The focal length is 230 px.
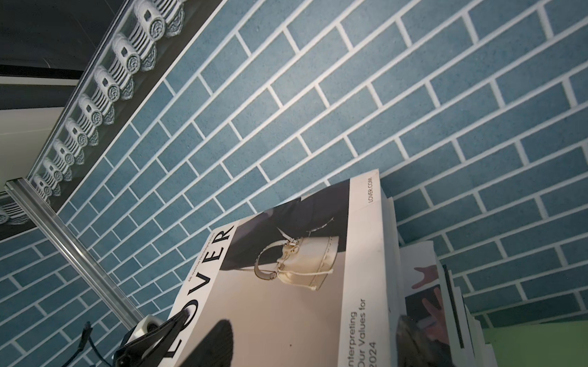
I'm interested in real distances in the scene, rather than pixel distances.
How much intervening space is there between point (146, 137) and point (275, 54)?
0.306m

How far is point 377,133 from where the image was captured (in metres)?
0.353

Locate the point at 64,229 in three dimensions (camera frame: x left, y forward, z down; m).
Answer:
(0.628, 0.686, 0.120)

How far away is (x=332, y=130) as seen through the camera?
373 millimetres

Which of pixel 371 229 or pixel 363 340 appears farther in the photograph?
pixel 371 229

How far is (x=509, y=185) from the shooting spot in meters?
0.315

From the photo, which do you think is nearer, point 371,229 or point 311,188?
point 371,229

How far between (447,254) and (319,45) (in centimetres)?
36.7

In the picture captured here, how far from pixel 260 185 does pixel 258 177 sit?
1.4 cm

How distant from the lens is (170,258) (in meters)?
0.597

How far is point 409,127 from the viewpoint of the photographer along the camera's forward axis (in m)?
0.336

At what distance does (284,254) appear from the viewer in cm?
23.9

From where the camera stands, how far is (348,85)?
13.61 inches

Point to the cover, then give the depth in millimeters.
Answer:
(296, 301), 190 millimeters

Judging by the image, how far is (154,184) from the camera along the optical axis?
1.729ft

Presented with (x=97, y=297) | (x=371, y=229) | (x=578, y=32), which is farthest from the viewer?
(x=97, y=297)

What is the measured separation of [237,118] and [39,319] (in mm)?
682

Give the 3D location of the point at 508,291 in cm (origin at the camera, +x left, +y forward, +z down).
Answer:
(-35.1, 35.3, 16.4)
